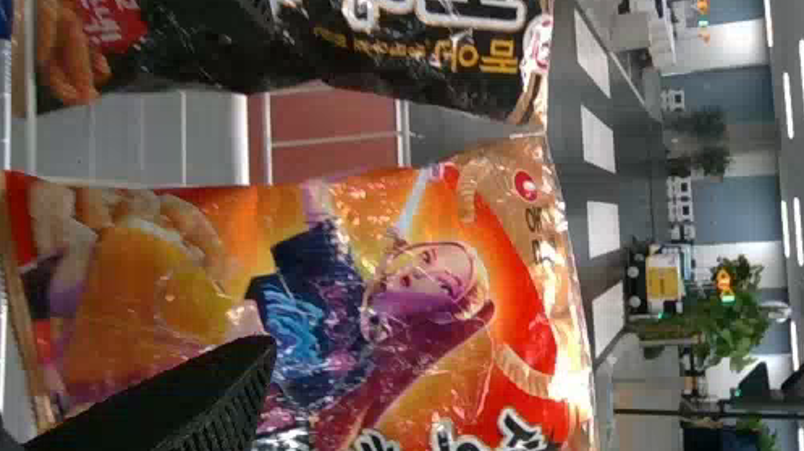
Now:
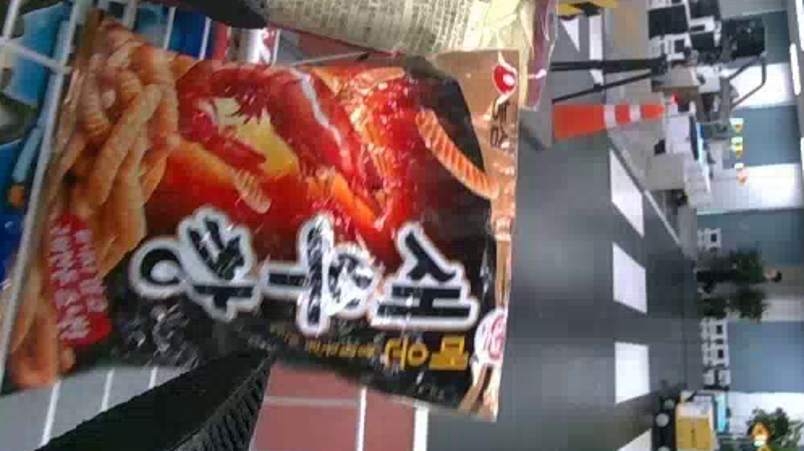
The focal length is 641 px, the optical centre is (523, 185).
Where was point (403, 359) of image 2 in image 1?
[454, 60]
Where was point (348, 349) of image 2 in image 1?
[398, 48]
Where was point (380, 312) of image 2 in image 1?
[428, 8]
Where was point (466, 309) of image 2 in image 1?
[513, 10]
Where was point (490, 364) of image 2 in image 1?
[539, 72]
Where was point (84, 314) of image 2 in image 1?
[115, 15]
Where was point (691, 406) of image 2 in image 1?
[660, 258]
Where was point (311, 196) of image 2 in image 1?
out of view
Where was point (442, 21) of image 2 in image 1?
out of view
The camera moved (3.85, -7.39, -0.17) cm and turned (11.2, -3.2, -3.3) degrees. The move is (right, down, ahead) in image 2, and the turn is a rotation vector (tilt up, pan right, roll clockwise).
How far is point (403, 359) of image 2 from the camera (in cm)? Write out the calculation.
Match in image 1: (454, 60)
Lens distortion: small
Without the rotation = (454, 60) rotated by (-11.2, 3.2, 3.3) degrees = (495, 184)
Disparity in y = 184 - 359 = -175 px
Pixels from centre = 184 - 185 = -1 px
Depth = (focal length * move down - pixels from centre * move ahead) / disparity = (641 * (-7.39) - (-1) * (-0.17)) / (-175) = (-4736.99 - 0.17) / (-175) = -4737.16 / (-175) = 27.1 cm
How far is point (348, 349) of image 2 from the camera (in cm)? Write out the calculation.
Match in image 1: (398, 48)
Lens distortion: small
Without the rotation = (398, 48) rotated by (-11.2, 3.2, 3.3) degrees = (442, 170)
Disparity in y = 170 - 349 = -179 px
Pixels from centre = 170 - 185 = -15 px
Depth = (focal length * move down - pixels from centre * move ahead) / disparity = (641 * (-7.39) - (-15) * (-0.17)) / (-179) = (-4736.99 - 2.55) / (-179) = -4739.54 / (-179) = 26.5 cm
